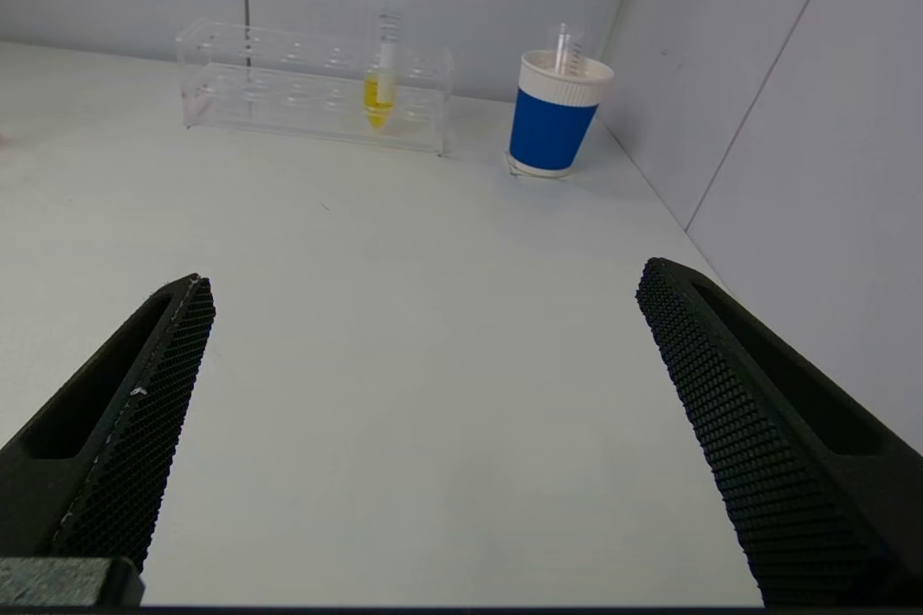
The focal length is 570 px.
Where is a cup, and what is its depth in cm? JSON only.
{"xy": [560, 98], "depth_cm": 45.6}
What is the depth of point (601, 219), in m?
0.461
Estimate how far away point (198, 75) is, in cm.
52.2
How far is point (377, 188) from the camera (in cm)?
45.5
